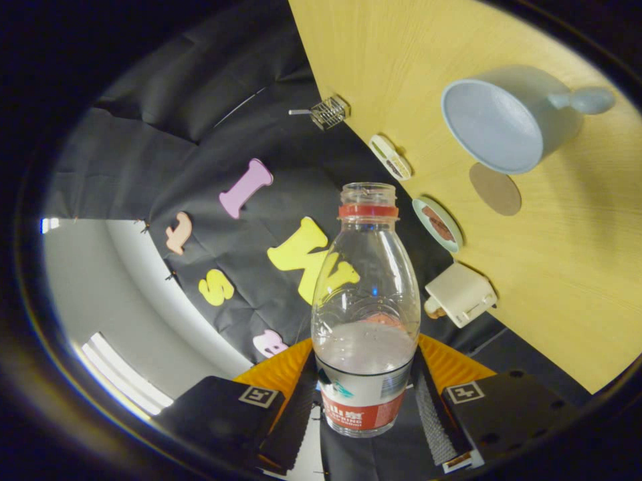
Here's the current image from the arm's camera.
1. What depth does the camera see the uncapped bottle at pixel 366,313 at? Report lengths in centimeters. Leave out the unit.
9.3
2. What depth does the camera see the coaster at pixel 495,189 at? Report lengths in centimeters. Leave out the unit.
23.7
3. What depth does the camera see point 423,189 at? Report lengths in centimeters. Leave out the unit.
49.2
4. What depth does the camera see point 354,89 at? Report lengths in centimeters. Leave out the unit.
34.2
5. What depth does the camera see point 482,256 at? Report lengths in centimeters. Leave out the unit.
43.5
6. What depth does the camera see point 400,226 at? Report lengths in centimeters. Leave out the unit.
76.6
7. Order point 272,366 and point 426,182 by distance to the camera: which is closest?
point 272,366
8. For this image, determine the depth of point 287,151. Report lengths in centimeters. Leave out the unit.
80.0
